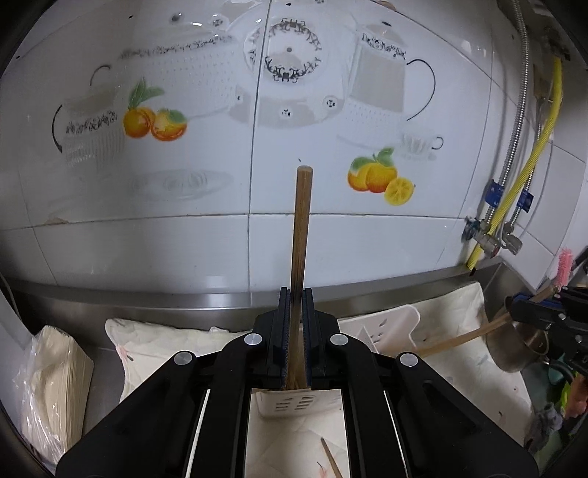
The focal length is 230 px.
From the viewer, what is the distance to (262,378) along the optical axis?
6.6cm

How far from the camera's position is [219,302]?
0.260m

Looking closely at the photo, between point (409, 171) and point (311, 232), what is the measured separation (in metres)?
0.143

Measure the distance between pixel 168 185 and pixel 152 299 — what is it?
152mm

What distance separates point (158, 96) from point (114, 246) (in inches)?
6.81

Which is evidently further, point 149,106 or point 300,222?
point 149,106

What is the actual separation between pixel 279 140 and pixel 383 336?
0.875ft

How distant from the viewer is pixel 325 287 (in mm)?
310

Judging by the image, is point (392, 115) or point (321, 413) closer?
point (392, 115)

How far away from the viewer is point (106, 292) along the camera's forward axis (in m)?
0.225

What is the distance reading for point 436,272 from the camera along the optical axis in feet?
1.188

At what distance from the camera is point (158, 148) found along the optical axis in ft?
0.547

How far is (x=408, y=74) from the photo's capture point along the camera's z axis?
0.174 metres

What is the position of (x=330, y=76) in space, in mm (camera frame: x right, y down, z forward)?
(31, -147, 167)

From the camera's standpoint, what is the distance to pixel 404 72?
17.3cm

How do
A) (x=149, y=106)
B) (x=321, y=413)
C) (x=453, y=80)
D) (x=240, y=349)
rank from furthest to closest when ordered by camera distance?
1. (x=321, y=413)
2. (x=453, y=80)
3. (x=149, y=106)
4. (x=240, y=349)

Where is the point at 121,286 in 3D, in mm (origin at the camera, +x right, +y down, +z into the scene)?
(-234, 65, 232)

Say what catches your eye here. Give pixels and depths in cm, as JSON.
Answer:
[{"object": "tiled wall", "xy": [257, 184], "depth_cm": 21.2}, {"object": "wooden chopstick", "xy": [301, 235], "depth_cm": 10.9}, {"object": "basket", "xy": [389, 331], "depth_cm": 26.1}]
